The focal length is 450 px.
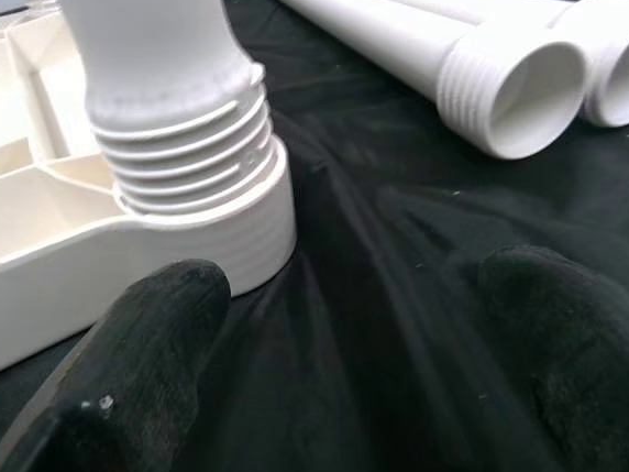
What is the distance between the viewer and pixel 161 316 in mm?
71

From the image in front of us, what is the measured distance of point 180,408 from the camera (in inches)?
2.88

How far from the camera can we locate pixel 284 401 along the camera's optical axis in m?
0.124

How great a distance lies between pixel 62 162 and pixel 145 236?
0.170ft

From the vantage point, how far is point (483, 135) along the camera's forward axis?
0.169 m

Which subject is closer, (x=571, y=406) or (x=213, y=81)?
(x=571, y=406)

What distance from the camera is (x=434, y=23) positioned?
20.1 cm

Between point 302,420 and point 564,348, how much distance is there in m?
0.072

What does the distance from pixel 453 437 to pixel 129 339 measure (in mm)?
80

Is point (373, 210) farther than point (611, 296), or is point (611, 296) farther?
point (373, 210)

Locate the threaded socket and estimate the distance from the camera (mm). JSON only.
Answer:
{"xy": [192, 143], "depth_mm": 114}

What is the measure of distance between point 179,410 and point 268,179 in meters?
0.079

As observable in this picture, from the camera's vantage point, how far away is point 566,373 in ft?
0.233

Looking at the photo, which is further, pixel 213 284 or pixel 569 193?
pixel 569 193

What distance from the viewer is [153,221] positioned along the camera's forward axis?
4.97 inches

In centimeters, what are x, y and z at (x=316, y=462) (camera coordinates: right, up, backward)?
(0.0, -5.6, -11.1)

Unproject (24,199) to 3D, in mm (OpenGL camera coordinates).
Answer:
(-102, 13, -156)

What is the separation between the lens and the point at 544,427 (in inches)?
3.98
